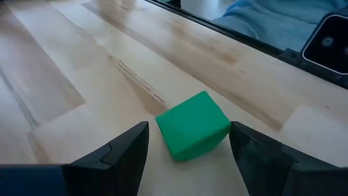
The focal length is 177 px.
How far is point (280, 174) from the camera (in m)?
0.063
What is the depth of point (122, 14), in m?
0.265
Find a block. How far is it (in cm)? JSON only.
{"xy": [191, 125], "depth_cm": 10.3}
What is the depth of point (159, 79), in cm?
16.2
